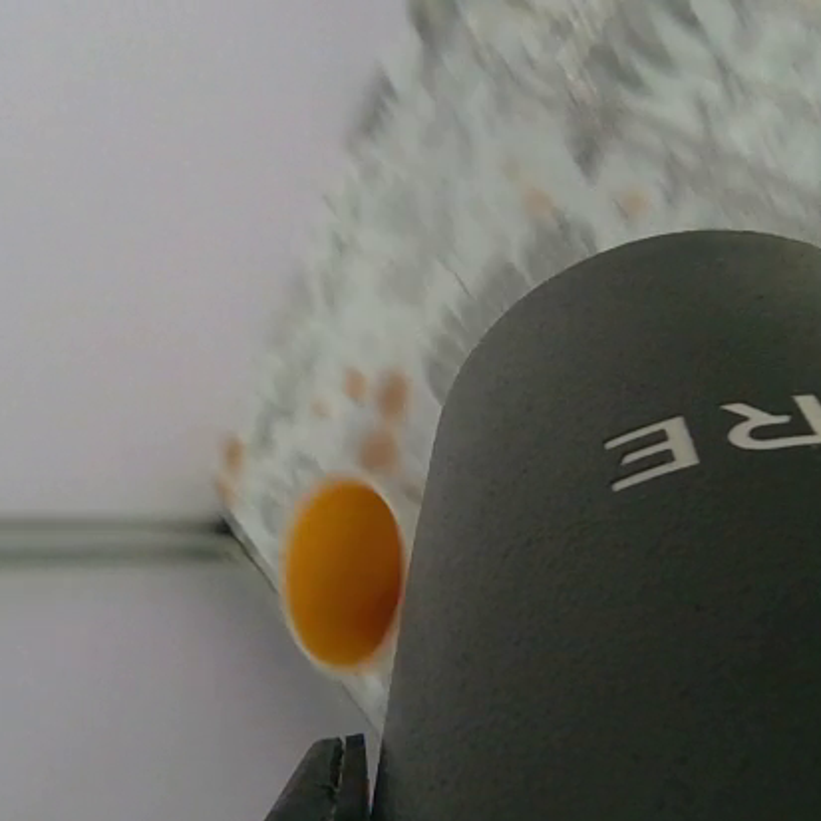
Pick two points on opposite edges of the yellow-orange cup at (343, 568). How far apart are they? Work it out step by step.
Real size: about 8.5 cm
Endpoints: (331, 672), (355, 477)
Size in pixels = sqrt((355 - 331)^2 + (672 - 477)^2) = 196 px
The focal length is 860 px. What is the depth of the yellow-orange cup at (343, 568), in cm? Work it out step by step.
Depth = focal length * real size / size in pixels = 860 * 8.5 / 196 = 37.3 cm
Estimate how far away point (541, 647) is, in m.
0.07
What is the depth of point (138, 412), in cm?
60.1
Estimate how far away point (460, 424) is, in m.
0.12
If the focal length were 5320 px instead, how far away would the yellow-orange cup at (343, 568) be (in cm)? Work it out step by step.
Depth = focal length * real size / size in pixels = 5320 * 8.5 / 196 = 230.7 cm
